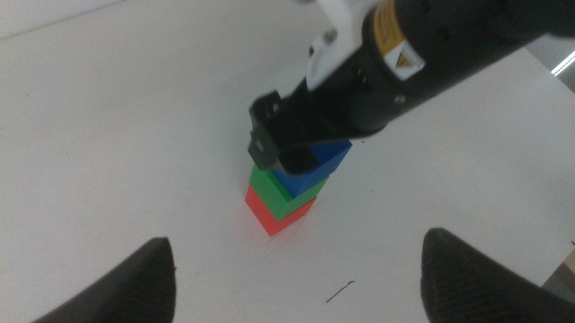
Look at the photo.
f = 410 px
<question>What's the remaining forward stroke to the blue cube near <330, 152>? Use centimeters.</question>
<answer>19.6 cm</answer>
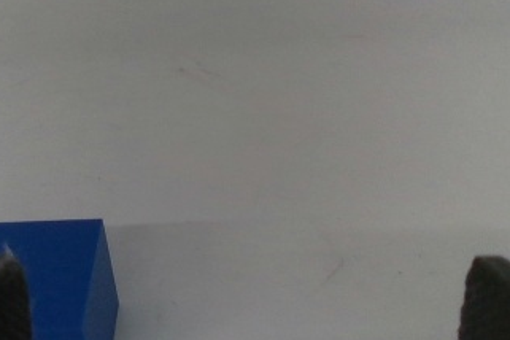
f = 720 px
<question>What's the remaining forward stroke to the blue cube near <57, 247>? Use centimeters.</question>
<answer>13.5 cm</answer>
